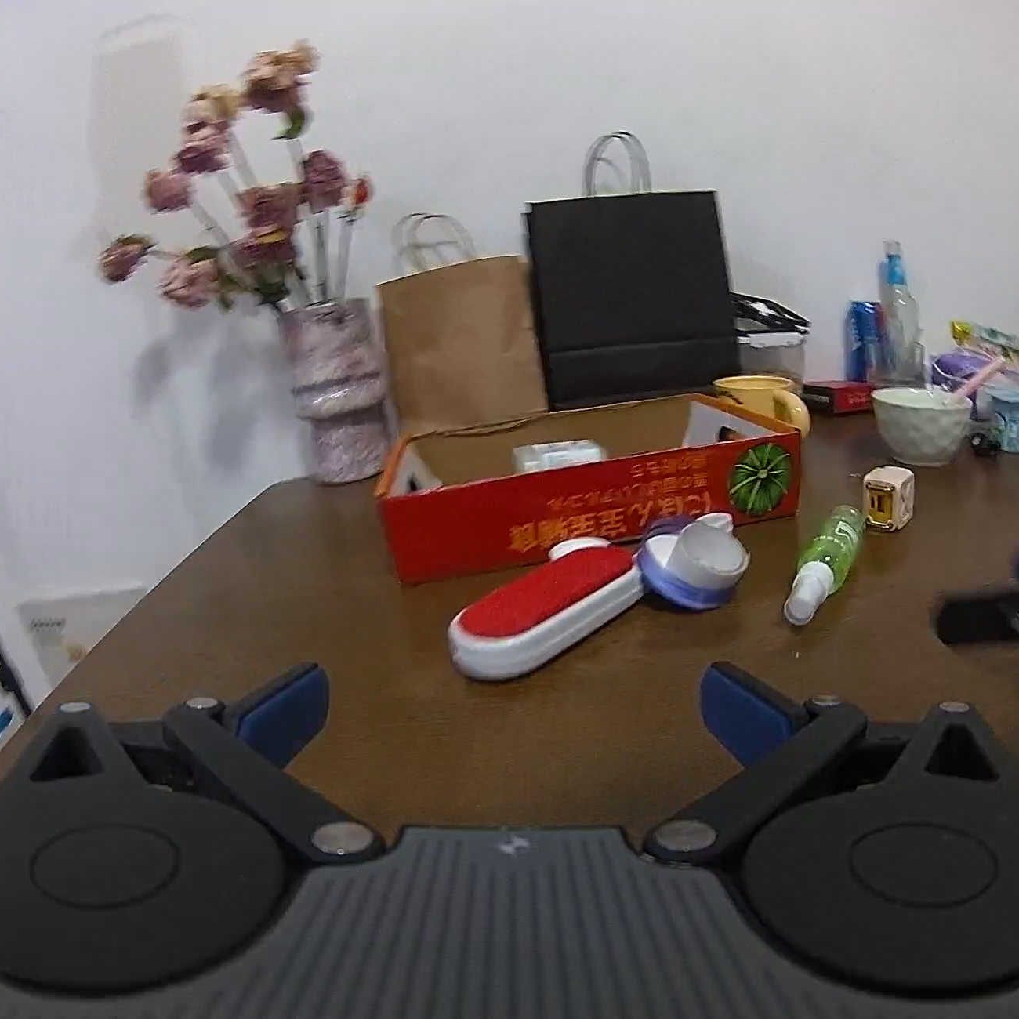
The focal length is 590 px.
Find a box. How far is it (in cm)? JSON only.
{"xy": [455, 507], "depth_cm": 41.0}
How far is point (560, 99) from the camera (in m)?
0.69
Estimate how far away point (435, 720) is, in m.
0.28
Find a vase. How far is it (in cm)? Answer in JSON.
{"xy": [338, 366], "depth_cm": 70.3}
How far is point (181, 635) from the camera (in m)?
0.40
